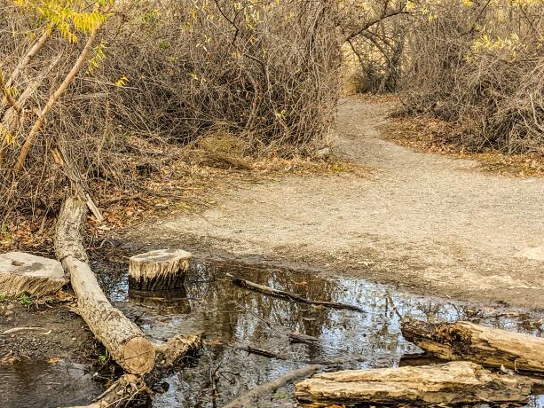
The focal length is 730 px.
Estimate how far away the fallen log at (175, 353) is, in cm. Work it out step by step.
Opposite edges: (155, 358), (201, 337)
Physical size ≈ 37.0 cm
Size in pixels = √((201 - 155)² + (358 - 337)²) = 51 px
Distance = focal length × physical size / size in pixels = 730 × 37.0 / 51 = 529.6 cm
